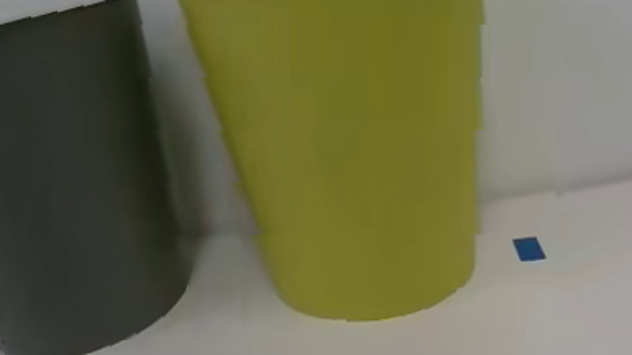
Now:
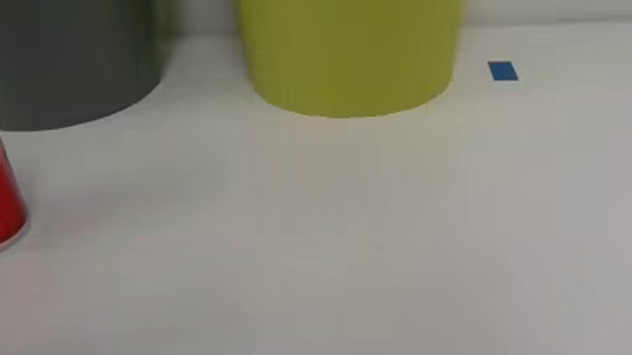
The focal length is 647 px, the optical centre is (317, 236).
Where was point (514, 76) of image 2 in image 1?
[540, 254]
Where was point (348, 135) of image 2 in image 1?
[371, 342]
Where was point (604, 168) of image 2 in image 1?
out of view
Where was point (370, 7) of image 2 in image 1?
[378, 215]
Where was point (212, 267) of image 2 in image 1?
out of view
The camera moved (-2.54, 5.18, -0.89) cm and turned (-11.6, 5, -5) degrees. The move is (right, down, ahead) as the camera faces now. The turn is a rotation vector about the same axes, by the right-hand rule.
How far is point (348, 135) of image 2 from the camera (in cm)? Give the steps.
Same point in image 1: (371, 342)
Lens distortion: small
With the camera's turn undone = (371, 342) rotated by (11.6, -5, 5) degrees = (310, 212)
Disparity in y = 212 − 135 = 77 px
Pixels from centre = 212 − 236 = -24 px
Depth = (focal length × move down − pixels from centre × move ahead) ÷ disparity = (647 × 5.18 − (-24) × (-0.89)) ÷ 77 = (3351.46 − 21.36) ÷ 77 = 3330.1 ÷ 77 = 43.2 cm
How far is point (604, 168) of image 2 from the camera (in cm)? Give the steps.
Same point in image 1: out of view, so can't triangulate
Depth by eye ≈ 38.4 cm
